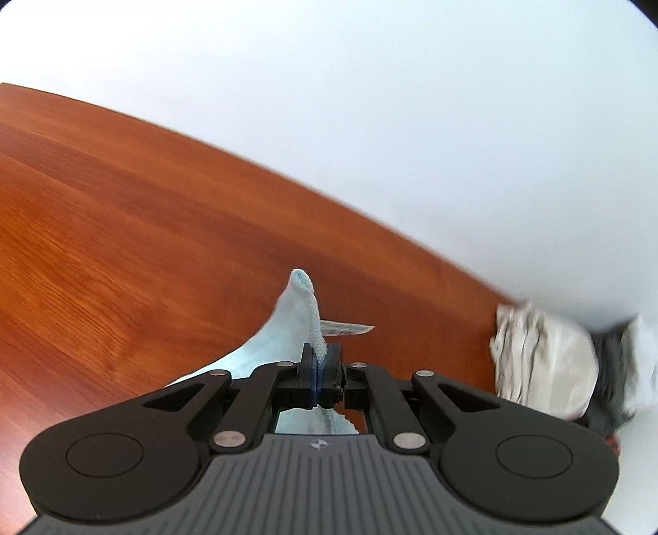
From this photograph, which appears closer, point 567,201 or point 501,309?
point 567,201

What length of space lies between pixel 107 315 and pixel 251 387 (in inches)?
10.00

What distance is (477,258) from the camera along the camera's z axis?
46.2cm

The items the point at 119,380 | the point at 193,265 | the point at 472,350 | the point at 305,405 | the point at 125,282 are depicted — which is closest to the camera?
the point at 305,405

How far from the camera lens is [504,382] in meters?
0.402

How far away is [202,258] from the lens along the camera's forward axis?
319 millimetres

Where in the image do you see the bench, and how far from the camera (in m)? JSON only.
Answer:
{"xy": [123, 214], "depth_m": 0.299}

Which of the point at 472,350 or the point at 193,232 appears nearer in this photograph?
the point at 193,232

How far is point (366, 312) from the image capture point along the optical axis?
375 millimetres

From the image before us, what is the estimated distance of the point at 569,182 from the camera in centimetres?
29.1

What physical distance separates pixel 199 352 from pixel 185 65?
1.128 ft

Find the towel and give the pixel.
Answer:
(288, 329)

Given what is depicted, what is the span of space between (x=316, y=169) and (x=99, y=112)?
0.370m

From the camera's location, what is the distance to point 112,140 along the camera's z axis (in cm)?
32.9

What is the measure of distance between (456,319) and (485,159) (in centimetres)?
24.0

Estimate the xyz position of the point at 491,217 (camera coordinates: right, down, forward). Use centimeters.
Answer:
(24.6, -8.6, 38.5)

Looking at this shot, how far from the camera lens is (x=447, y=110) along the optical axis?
282 mm

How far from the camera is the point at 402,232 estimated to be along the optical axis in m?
0.460

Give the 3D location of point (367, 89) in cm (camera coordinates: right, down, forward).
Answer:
(5.1, -20.6, 28.7)
